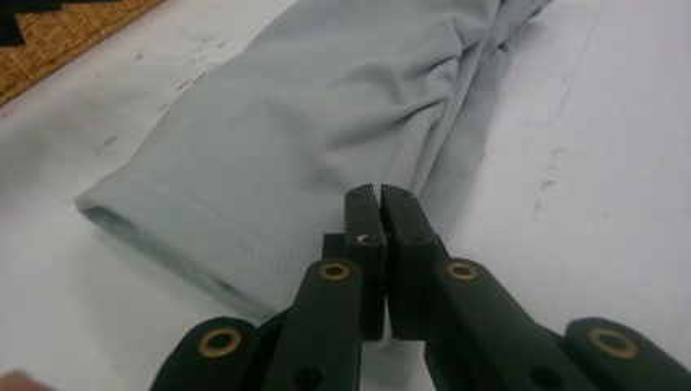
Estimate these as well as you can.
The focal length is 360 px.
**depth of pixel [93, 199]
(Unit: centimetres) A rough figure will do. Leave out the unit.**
16

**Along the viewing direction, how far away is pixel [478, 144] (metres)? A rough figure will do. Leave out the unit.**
0.15

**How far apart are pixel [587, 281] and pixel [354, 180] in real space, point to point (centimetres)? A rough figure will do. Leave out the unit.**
8

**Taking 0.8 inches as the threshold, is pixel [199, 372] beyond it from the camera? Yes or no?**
Yes

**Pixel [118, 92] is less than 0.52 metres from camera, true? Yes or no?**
Yes

